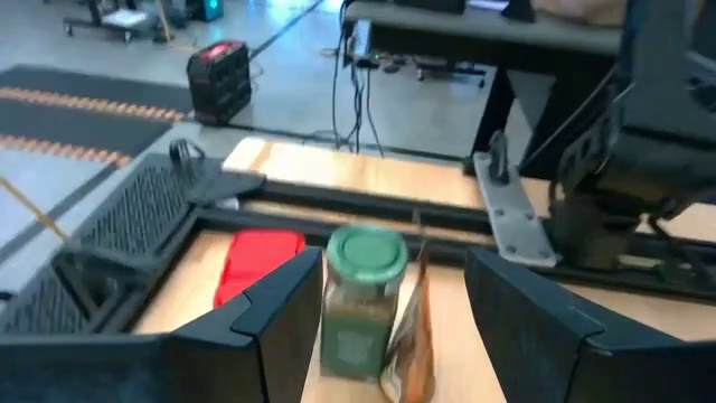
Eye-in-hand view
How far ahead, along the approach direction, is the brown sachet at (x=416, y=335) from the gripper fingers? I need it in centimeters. about 5.4 cm
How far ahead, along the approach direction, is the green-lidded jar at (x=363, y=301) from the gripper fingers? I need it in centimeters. about 6.8 cm
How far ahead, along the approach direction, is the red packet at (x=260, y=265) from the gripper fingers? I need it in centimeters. about 9.0 cm
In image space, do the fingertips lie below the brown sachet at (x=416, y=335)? no
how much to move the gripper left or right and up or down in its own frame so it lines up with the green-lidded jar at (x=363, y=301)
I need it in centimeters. left: 0.9 cm, down: 5.9 cm
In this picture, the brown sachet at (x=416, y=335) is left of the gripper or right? right
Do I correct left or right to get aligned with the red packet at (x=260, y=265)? left
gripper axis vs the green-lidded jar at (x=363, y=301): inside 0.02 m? no
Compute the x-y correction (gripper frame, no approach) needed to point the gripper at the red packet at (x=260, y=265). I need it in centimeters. left: 6.9 cm, down: 5.0 cm
